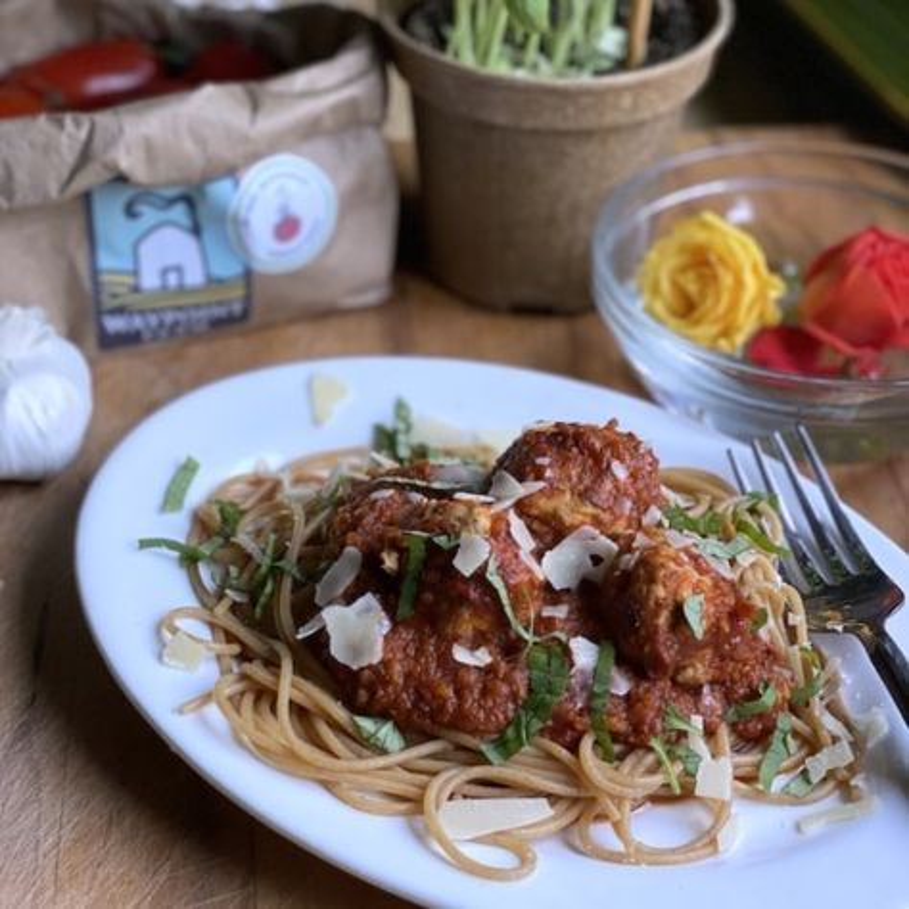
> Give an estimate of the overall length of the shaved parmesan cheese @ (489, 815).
1.3 inches.
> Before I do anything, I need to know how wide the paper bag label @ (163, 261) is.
2.3 inches.
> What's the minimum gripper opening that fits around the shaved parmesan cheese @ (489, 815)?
0.4 inches.
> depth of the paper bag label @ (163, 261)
35.0 inches.
